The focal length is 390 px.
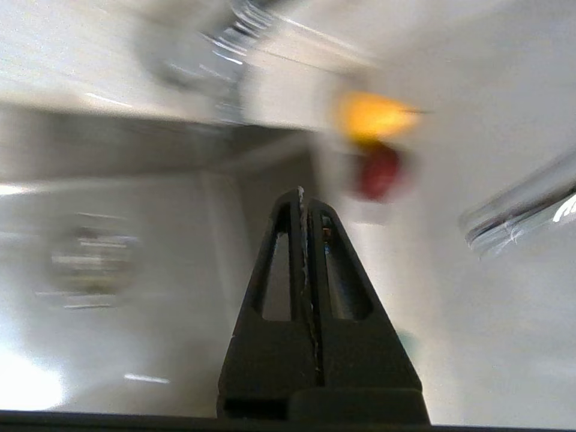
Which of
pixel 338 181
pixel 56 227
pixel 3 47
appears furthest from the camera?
pixel 338 181

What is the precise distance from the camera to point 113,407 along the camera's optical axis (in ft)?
1.599

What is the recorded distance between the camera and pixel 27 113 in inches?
11.25

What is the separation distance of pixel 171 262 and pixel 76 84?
0.342m

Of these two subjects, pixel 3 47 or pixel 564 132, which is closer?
pixel 3 47

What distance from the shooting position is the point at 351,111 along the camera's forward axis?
0.597 m

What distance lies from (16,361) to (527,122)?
685 mm

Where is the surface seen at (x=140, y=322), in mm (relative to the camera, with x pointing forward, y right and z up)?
(537, -209, -151)

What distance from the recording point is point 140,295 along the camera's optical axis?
54.6 cm

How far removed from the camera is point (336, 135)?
59.9cm

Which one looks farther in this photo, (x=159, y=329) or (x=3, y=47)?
(x=159, y=329)

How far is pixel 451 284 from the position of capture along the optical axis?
0.606m

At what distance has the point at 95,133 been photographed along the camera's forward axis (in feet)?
1.167

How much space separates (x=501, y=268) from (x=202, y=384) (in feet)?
1.551

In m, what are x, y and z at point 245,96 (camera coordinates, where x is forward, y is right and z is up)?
(0.462, -0.051, 0.141)

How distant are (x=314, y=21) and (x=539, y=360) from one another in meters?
0.534

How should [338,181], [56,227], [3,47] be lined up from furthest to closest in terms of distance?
[338,181] → [56,227] → [3,47]

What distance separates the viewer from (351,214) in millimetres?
585

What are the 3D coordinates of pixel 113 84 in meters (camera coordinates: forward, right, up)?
(0.325, -0.149, 0.112)

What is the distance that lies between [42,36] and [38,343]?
0.336 meters

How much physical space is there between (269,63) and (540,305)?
0.484m

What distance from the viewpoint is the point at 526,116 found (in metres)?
0.526

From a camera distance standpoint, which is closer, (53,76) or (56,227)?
(53,76)
